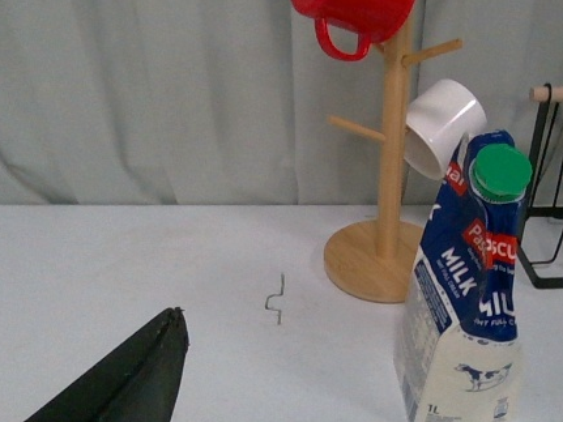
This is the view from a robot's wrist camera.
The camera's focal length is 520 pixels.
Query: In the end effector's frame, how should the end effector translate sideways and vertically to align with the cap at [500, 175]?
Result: Right 2.9 inches, down 2.1 inches
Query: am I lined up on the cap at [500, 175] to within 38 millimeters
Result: No
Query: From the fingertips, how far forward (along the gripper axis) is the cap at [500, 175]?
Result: 6.5 inches
